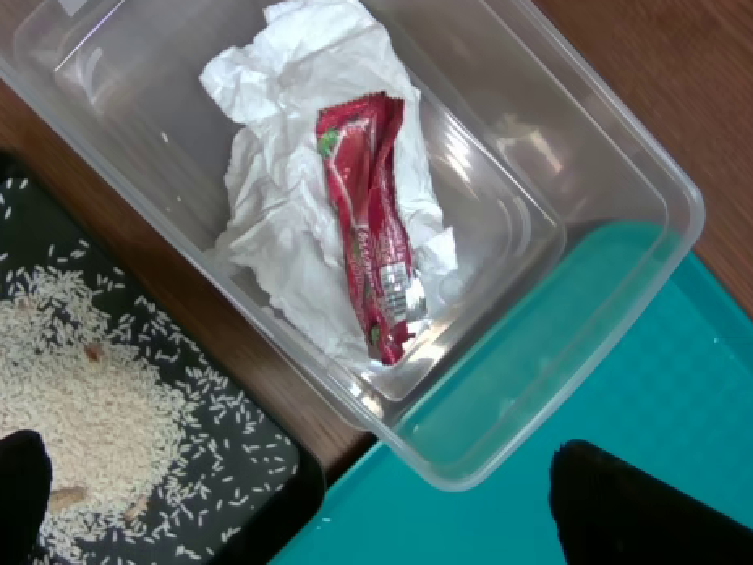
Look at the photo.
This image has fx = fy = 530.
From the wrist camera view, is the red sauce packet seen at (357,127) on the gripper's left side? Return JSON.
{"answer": false}
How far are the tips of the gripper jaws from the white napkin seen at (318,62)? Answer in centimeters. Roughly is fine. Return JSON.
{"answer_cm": 25}
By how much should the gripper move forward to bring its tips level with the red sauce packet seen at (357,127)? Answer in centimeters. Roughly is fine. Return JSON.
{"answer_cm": 21}
